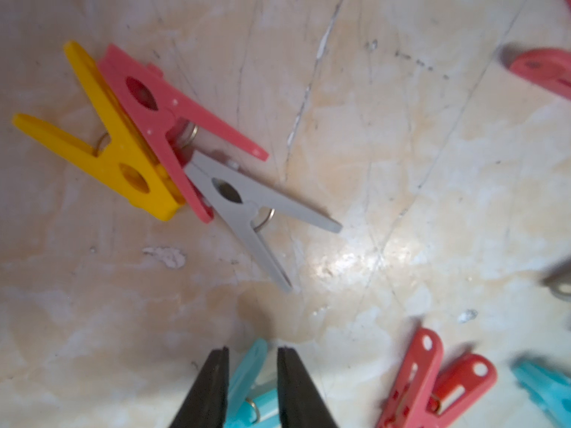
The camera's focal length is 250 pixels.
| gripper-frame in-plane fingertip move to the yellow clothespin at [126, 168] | 0.040 m left, then 0.065 m up |
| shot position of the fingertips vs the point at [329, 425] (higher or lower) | higher |
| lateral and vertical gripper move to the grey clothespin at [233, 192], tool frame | 0.006 m left, then 0.057 m up |
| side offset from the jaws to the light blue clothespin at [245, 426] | 0.002 m left |
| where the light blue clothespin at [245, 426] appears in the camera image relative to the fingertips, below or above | below |
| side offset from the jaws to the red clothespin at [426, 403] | 0.074 m right |
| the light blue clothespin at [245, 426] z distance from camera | 0.101 m |
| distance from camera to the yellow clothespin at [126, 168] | 0.082 m |
